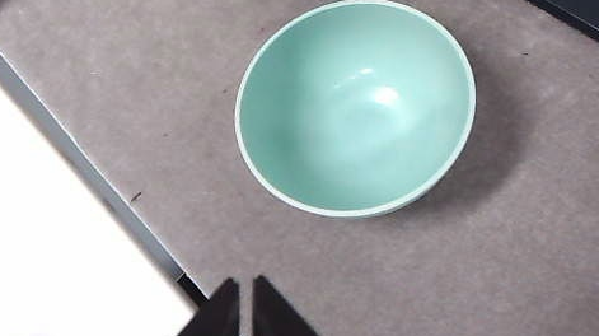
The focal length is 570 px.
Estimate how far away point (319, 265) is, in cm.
32.3
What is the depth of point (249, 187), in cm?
35.3
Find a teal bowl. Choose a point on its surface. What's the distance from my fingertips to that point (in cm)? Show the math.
Where the fingertips would meet: pixel (247, 296), depth ≈ 12.3 cm
Teal bowl: pixel (356, 106), depth ≈ 34.4 cm
Ahead = object depth − fingertip depth = 34.4 − 12.3 = 22.1 cm
Right of the fingertips ≈ 6.7 cm
Down from the fingertips ≈ -6.1 cm
Straight-line distance = √(ahead² + right² + down²) = √(22.1² + 6.7² + (-6.1)²) = 23.9 cm
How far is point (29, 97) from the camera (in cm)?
44.0
